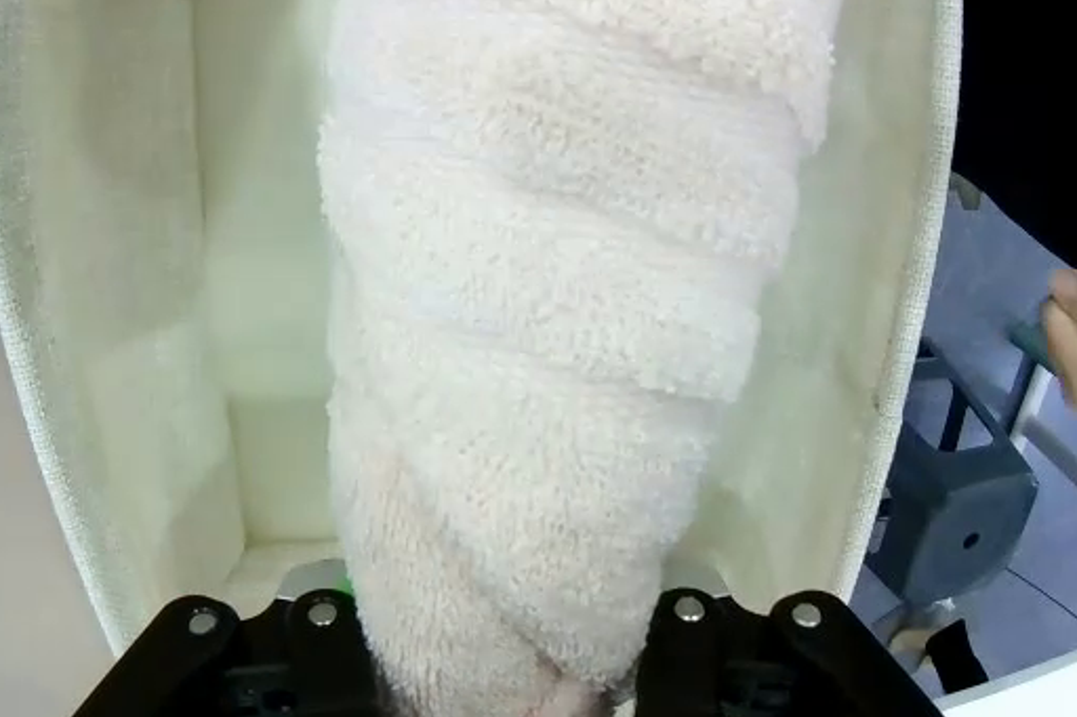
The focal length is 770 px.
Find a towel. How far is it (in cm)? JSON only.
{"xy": [590, 3], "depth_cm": 7.9}
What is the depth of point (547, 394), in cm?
8.9
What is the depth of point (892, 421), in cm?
18.7
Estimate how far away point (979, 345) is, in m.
1.301
